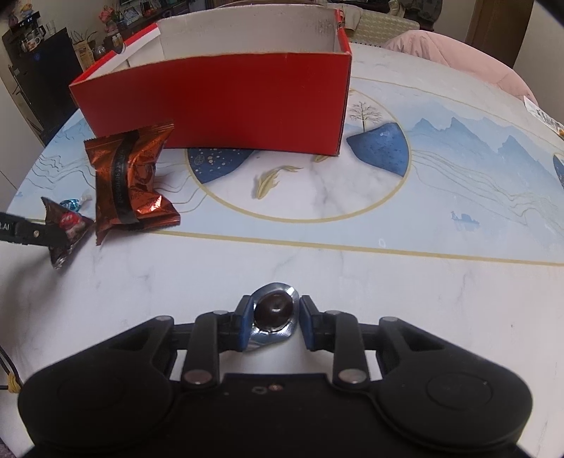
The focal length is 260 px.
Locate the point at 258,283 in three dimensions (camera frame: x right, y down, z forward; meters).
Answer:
(-0.013, 0.031, 0.185)

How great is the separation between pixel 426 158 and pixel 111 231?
1.080 feet

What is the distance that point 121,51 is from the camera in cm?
22.9

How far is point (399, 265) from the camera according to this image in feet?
0.612

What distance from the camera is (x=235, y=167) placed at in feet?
0.788

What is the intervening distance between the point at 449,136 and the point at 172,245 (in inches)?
13.45

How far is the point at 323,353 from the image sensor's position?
0.157 metres

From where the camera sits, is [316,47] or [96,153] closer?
[96,153]

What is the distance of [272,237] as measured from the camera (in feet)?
0.665

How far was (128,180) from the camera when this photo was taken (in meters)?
0.173

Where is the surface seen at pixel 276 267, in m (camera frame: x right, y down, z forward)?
(0.000, 0.020, 0.190)

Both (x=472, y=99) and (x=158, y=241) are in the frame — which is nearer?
(x=158, y=241)

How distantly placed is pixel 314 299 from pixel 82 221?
0.217m

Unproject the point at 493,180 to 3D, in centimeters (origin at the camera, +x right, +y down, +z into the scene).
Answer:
(26.1, -7.2, 23.0)

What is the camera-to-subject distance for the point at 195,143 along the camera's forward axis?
25.1 cm

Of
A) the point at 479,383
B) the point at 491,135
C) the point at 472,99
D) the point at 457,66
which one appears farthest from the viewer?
the point at 457,66

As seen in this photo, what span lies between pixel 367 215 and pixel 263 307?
0.119m

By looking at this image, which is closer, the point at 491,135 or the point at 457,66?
the point at 491,135

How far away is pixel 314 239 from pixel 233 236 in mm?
62

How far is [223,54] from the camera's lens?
154 mm

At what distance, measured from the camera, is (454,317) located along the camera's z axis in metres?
0.162

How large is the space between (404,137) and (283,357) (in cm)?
26.0

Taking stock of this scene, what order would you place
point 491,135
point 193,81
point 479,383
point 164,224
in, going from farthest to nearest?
1. point 491,135
2. point 164,224
3. point 193,81
4. point 479,383
